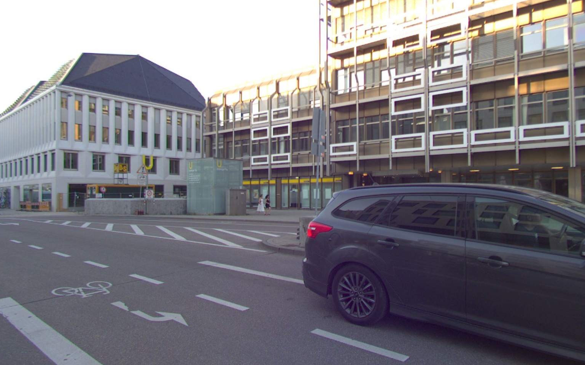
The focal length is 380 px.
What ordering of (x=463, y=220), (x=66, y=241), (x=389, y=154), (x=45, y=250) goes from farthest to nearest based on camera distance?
(x=389, y=154) → (x=66, y=241) → (x=45, y=250) → (x=463, y=220)

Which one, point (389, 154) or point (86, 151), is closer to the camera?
point (389, 154)

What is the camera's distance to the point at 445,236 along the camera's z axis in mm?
3502

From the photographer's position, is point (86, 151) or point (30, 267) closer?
point (30, 267)

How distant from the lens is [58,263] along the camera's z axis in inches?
304

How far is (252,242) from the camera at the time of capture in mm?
10422

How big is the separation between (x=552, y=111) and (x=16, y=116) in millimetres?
61228

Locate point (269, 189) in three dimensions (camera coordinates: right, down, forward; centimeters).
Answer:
(-226, 71, 3775)

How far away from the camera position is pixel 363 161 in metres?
28.1

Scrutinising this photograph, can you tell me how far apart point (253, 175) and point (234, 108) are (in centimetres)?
750

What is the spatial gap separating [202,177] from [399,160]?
14289 mm

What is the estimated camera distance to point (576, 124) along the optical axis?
802 inches

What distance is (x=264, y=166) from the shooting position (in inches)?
1476

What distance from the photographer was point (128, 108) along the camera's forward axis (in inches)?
1832

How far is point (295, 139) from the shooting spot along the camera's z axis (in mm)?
38299

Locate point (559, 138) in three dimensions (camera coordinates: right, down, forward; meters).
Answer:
(14.75, -2.36, 21.09)

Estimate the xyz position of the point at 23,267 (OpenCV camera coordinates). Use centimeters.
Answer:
(-517, 159, 725)

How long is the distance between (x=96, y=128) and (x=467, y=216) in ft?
155

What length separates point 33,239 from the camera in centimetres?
1204

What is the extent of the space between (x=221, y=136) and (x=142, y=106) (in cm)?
1149

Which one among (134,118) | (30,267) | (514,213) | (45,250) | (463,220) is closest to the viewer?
(463,220)

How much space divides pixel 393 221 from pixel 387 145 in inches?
955
